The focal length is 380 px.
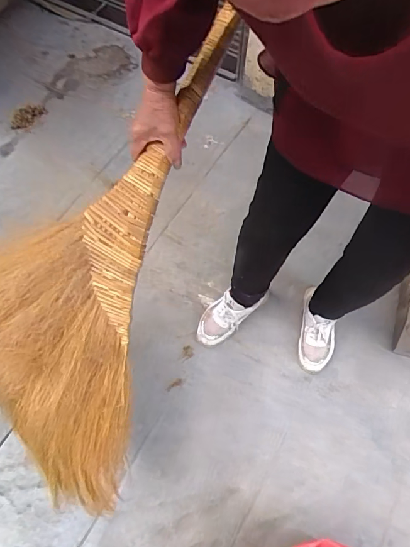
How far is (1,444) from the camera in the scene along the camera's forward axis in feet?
2.86

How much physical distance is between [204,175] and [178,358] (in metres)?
0.61

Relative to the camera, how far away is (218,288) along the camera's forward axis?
1.07 m

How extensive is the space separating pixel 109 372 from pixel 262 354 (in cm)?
49.7

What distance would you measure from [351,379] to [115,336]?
66.1 centimetres

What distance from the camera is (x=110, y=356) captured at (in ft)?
1.98

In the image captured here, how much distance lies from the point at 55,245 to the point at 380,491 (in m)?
0.89

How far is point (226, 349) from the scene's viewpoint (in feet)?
3.23

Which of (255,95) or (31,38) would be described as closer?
(255,95)

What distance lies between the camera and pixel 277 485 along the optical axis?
2.752 feet

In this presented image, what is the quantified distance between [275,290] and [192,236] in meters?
0.30

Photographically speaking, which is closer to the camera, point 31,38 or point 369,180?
point 369,180

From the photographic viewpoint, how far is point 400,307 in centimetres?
98.4

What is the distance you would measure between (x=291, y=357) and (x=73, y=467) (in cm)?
59.9

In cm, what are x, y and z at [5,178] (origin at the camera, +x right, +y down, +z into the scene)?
(-62.9, -29.1, 126.7)

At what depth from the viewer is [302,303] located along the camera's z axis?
3.474 ft

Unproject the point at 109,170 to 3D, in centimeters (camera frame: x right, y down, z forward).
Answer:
(-29.9, -31.8, 125.1)

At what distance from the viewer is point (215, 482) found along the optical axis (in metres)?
0.84

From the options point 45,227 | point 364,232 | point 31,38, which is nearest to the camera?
point 364,232

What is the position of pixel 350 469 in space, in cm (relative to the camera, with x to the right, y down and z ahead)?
(35.3, 47.7, 85.0)

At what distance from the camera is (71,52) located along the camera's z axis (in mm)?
1479

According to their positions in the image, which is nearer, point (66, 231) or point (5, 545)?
point (66, 231)

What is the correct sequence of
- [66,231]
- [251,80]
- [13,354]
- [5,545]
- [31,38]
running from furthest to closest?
[31,38] > [251,80] > [5,545] > [66,231] > [13,354]
